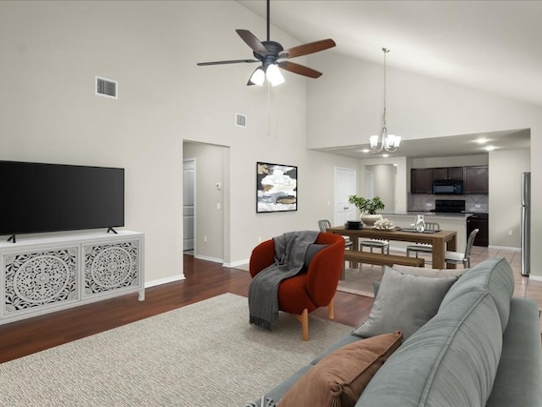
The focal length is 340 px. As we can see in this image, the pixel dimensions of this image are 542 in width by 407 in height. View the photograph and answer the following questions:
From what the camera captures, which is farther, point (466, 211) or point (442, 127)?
point (466, 211)

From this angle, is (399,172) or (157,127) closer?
(157,127)

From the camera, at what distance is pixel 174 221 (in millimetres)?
5212

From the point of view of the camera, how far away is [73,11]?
13.3 feet

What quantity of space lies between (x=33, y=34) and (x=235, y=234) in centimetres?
390

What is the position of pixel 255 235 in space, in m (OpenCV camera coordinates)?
(-0.29, 0.62, 6.61)

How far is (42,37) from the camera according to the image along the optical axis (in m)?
3.83

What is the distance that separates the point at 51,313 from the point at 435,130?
6.13 meters

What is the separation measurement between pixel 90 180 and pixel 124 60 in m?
1.68

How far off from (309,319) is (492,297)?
8.29ft

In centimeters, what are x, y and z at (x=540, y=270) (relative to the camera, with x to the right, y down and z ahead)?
(397, 98, 497)

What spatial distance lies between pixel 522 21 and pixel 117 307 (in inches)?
183

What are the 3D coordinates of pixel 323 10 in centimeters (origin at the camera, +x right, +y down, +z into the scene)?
(69, -251, 447)

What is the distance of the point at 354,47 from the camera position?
5.72m

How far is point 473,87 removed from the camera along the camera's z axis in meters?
5.23

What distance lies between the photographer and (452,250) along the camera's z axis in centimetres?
541

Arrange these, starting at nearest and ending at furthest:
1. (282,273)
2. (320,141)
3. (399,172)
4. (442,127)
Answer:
(282,273), (442,127), (320,141), (399,172)

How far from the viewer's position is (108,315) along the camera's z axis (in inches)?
147

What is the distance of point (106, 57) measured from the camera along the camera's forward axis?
436 cm

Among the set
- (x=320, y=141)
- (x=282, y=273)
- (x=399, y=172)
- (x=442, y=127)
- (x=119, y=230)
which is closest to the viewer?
(x=282, y=273)

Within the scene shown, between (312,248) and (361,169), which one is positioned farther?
(361,169)

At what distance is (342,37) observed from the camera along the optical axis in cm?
539

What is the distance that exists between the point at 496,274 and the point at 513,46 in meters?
2.47
